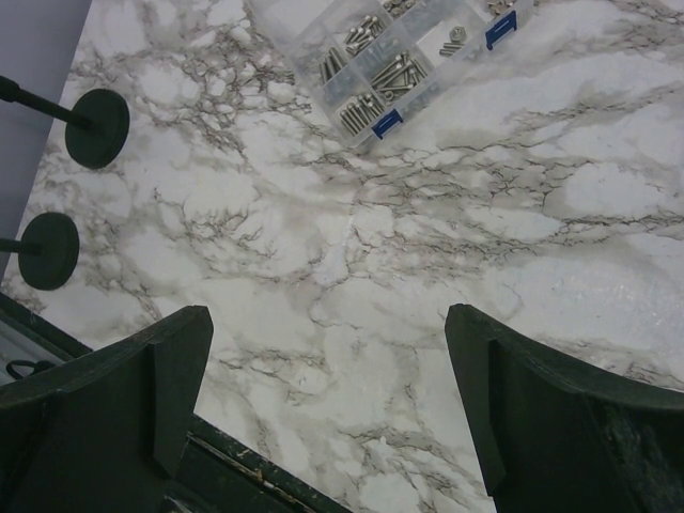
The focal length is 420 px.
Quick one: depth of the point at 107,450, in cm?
Approximately 8.4 centimetres
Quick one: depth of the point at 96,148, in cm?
Approximately 54.9 centimetres
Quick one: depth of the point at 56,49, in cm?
Approximately 63.4 centimetres
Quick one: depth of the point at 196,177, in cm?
Approximately 49.4 centimetres
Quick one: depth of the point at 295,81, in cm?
Approximately 45.4 centimetres
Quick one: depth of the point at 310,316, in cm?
Approximately 41.6 centimetres
